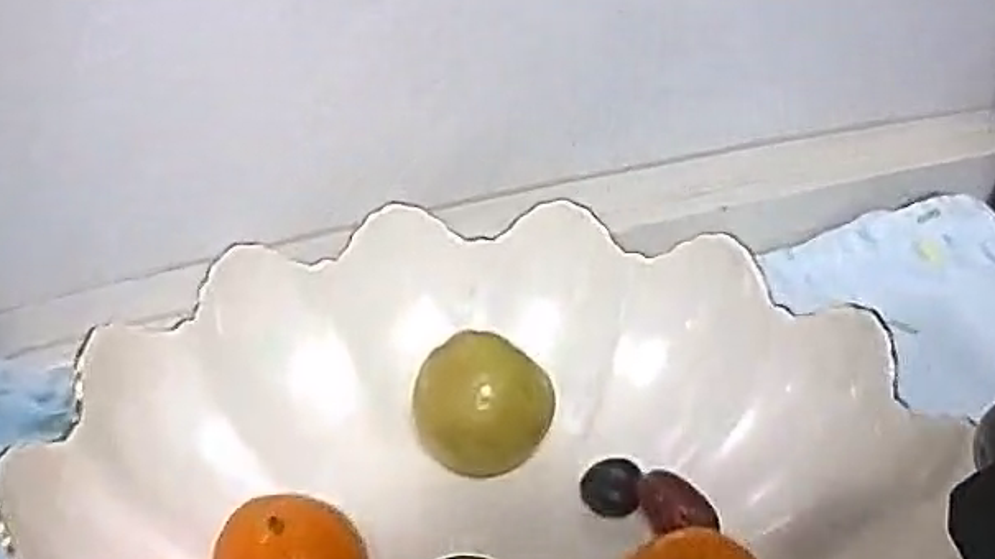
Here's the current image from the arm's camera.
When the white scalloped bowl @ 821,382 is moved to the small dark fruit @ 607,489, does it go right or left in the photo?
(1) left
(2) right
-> (1) left
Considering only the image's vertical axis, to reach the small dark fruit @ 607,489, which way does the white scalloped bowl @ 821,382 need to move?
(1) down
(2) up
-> (1) down
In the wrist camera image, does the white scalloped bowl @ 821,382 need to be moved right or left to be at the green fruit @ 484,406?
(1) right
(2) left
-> (2) left
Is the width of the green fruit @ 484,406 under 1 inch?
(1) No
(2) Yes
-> (1) No
